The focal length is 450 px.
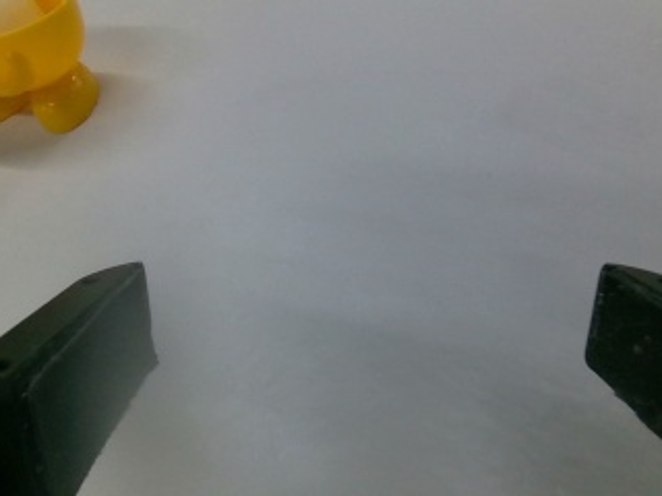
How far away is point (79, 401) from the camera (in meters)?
0.07

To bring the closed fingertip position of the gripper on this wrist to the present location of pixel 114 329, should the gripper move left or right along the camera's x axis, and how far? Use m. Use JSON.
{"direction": "left", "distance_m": 0.045}

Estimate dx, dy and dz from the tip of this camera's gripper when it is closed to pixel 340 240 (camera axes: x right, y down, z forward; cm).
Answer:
(-0.4, -0.9, 5.6)

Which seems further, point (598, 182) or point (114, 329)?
point (598, 182)

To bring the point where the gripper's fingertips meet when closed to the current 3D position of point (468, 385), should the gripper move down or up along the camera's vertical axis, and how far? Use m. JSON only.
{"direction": "down", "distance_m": 0.034}

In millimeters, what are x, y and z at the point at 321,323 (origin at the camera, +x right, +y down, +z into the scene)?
(-3, 25, 151)

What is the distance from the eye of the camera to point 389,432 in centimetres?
12.8

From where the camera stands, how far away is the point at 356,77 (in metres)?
0.22

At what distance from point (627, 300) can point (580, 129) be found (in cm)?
12.2

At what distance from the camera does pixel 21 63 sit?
0.20 metres

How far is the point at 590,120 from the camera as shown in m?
0.18

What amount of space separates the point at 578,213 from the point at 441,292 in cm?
5.6

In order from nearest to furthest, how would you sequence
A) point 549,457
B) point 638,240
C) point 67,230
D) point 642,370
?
1. point 642,370
2. point 549,457
3. point 638,240
4. point 67,230

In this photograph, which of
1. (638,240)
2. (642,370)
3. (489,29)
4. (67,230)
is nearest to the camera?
(642,370)

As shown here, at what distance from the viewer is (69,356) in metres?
0.07

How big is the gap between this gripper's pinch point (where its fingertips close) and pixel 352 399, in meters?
0.05

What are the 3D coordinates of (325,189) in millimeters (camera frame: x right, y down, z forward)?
(-2, -24, 184)

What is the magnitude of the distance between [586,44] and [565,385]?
6.29 inches

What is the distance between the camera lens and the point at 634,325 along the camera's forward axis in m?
0.08

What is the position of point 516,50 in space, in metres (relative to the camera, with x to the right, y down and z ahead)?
(0.086, -0.092, 0.210)

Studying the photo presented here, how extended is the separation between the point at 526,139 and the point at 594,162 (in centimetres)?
2.6

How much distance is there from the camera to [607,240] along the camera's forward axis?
0.15 metres

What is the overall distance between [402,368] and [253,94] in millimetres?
159

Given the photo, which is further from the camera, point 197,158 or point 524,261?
point 197,158

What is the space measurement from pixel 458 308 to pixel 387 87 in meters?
0.12

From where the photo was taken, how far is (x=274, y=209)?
0.598 feet

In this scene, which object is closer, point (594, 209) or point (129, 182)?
point (594, 209)
